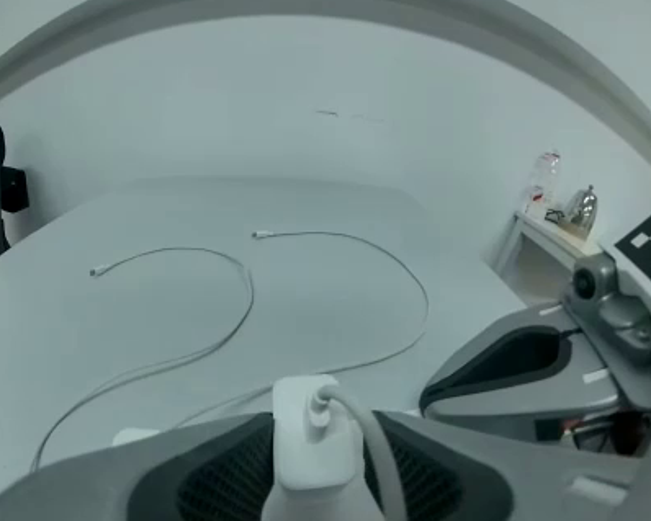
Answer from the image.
How much distance separates the camera from the charger seen at [318, 435]? (Unit: cm) Round it.
About 9 cm.
Between the spot at [296, 360] and the spot at [293, 206], which is nearer the lens?
The spot at [296, 360].
Would the spot at [457, 120] be farther from the viewpoint than the spot at [391, 327]? True or false?
True.
Depth to the spot at [210, 237], please. (Unit: cm) Round it.
About 40 cm.
Judging from the image, how far is the spot at [288, 351] from the charger seen at [318, 435]? (Unit: cm) Round it.
About 13 cm.
Please tell me the depth of the spot at [288, 351] as seen from the camera. (Unit: cm) Round it.
About 21 cm.
Find the depth of the spot at [319, 433]. (Unit: cm) Round it.
About 9 cm.
